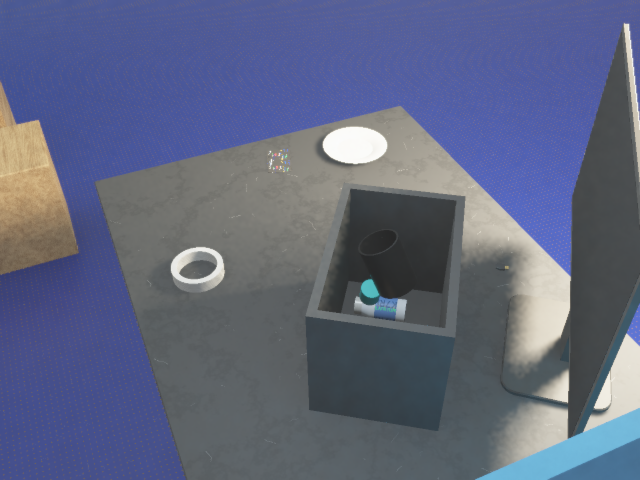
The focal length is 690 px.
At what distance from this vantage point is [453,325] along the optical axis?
2.996 ft

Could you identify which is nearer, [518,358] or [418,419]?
[418,419]

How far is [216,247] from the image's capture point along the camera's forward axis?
4.453 feet

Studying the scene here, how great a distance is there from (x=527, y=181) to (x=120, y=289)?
1.567 meters

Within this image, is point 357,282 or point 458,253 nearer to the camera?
point 458,253

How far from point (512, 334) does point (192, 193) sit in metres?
0.728

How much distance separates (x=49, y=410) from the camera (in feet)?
6.328

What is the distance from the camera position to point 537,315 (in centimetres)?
120.2

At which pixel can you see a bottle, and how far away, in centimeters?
[382,309], 117.8 centimeters

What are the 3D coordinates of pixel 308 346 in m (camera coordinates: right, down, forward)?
(-0.016, 0.150, 0.971)

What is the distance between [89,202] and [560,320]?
1.941 metres

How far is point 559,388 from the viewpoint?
1.088 m

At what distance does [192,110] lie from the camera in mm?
3093

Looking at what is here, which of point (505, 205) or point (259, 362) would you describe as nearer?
point (259, 362)

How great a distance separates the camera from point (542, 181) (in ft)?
8.772

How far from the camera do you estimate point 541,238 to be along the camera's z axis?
95.69 inches

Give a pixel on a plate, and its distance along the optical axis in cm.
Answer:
(355,145), 160.5 cm

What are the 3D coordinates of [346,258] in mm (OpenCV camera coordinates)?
(46, 32, 1201)

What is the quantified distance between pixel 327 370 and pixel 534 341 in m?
0.385
